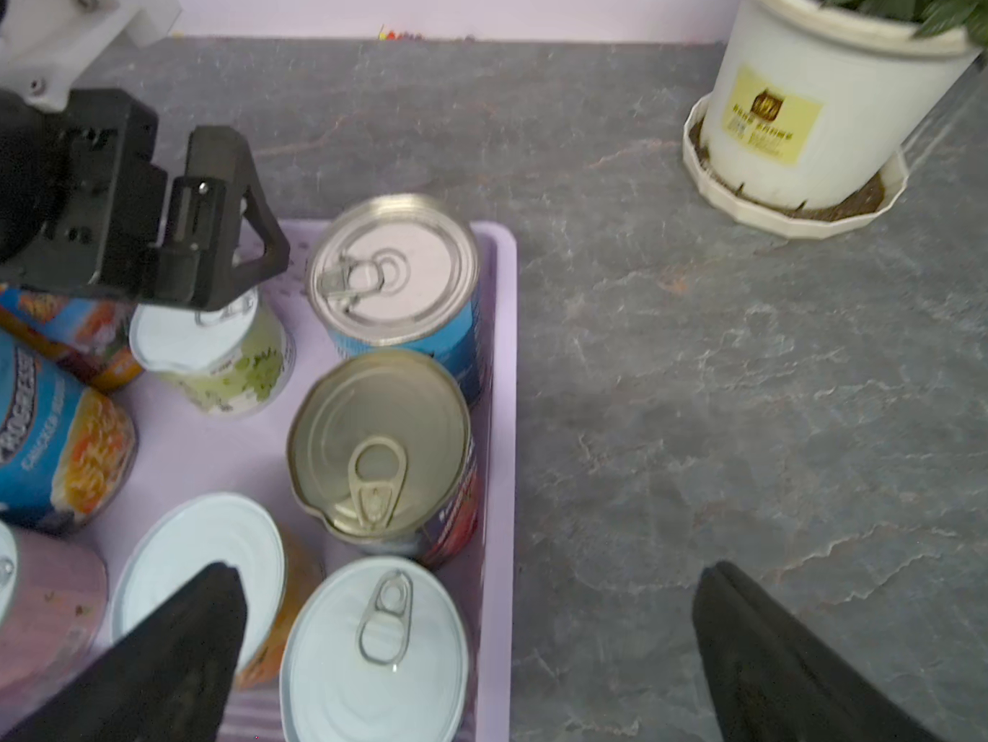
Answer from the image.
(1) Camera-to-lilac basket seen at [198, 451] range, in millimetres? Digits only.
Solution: 309
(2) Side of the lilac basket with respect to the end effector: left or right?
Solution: left
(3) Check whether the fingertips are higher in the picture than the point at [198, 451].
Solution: no
